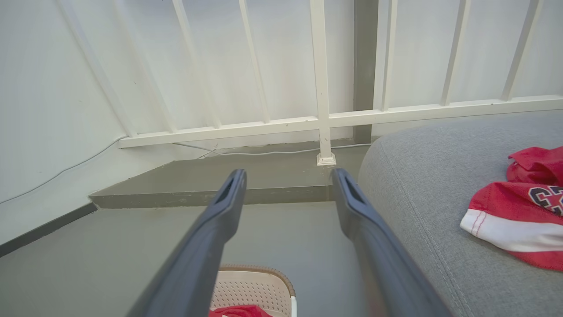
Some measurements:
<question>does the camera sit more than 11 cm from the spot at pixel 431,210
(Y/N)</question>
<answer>Y.</answer>
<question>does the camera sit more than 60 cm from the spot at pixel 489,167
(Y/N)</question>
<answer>N.</answer>
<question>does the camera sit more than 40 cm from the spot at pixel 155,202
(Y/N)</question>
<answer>Y.</answer>
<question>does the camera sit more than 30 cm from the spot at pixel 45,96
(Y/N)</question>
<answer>Y.</answer>
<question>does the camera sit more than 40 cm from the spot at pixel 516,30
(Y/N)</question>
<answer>Y.</answer>
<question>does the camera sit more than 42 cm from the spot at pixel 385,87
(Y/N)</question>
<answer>Y.</answer>
